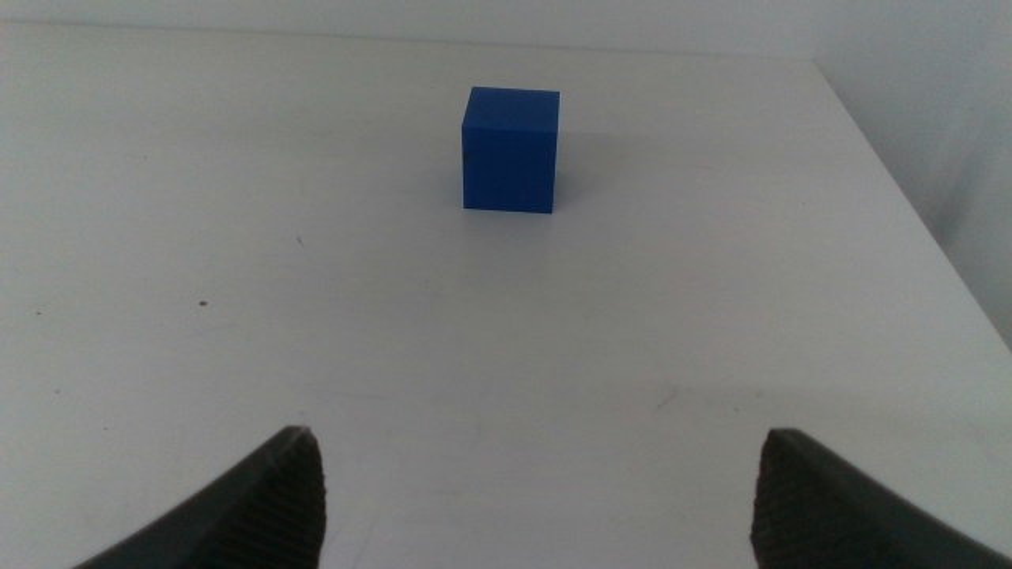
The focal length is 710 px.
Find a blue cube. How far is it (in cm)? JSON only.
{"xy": [513, 149], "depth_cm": 38.5}
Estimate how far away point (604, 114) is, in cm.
52.7
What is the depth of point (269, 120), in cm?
49.6
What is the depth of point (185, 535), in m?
0.080
